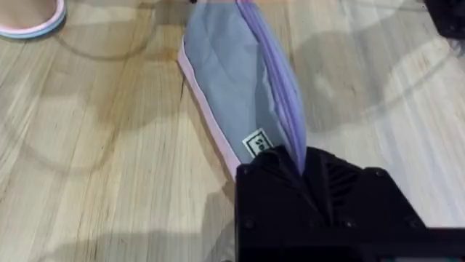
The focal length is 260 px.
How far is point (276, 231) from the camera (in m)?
0.114
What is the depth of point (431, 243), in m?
0.101
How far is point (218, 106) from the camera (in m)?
0.215
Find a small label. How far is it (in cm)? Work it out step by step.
Pixel: (257, 143)
Edge pixels: (247, 148), (267, 136)
Size in the image = sqrt((267 - 247)^2 + (148 - 136)^2) = 23 px
Physical size ≈ 1.8 cm
Distance from the camera = focal length * physical size / size in the image = 260 * 1.8 / 23 = 20.3 cm
